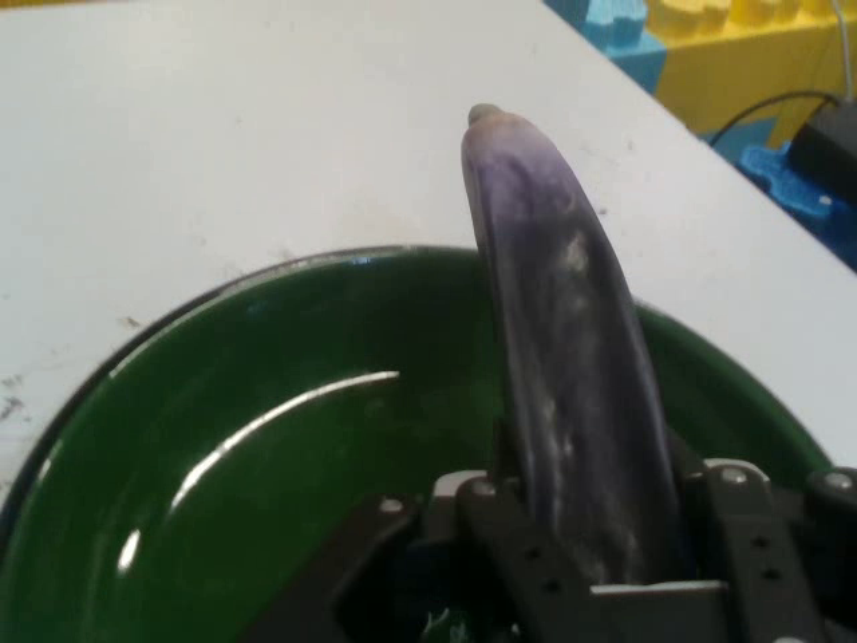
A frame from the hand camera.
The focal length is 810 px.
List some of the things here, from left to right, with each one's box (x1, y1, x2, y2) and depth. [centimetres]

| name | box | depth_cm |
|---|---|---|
| green bowl | [0, 249, 828, 643] | 22.9 |
| blue toy block | [604, 31, 667, 95] | 102.8 |
| yellow toy block | [655, 11, 834, 133] | 111.0 |
| blue toy block | [700, 118, 777, 163] | 120.8 |

